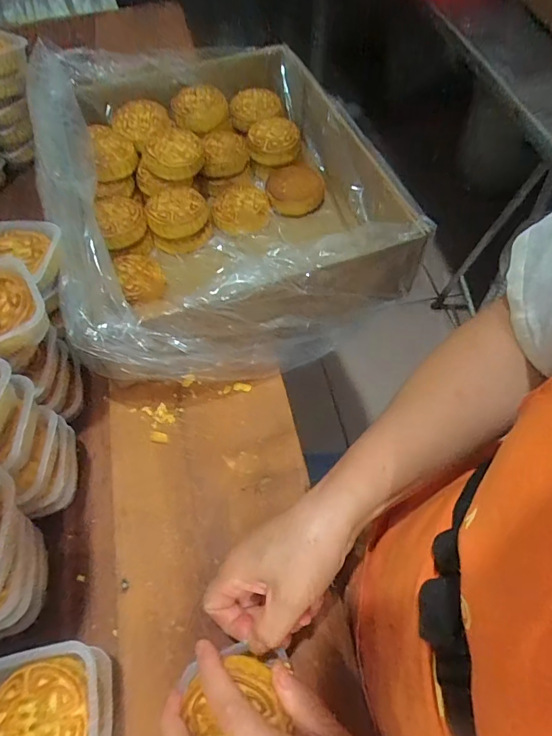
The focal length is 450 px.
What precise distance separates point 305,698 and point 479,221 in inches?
39.21

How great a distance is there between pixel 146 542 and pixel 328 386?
0.775 m

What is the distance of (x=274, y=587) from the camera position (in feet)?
0.973

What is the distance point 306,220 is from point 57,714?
0.515 metres

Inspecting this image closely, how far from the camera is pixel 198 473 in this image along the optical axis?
0.418 meters

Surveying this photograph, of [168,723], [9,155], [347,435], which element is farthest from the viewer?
[347,435]

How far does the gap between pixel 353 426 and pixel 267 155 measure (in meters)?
0.746

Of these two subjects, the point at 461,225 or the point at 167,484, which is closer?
the point at 167,484

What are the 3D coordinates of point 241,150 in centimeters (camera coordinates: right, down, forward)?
(-4.3, -27.1, 56.3)

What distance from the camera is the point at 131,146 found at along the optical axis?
1.770ft

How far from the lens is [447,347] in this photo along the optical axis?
13.75 inches

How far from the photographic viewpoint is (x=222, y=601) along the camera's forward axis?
12.60 inches

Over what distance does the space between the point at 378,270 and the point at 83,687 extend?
397 millimetres

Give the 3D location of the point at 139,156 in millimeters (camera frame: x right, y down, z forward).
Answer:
(-168, -259, 554)

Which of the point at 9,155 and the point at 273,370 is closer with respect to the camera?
the point at 273,370

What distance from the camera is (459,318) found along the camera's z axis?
126.0cm

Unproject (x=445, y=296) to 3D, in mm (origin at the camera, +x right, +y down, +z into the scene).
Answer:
(453, -192, 1205)

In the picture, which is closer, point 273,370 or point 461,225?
point 273,370

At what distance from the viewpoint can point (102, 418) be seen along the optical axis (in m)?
0.444

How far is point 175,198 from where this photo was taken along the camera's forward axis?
0.519m

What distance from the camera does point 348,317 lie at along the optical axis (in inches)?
18.27

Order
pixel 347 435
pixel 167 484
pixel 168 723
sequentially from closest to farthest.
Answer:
pixel 168 723, pixel 167 484, pixel 347 435

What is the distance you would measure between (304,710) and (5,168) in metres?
0.689
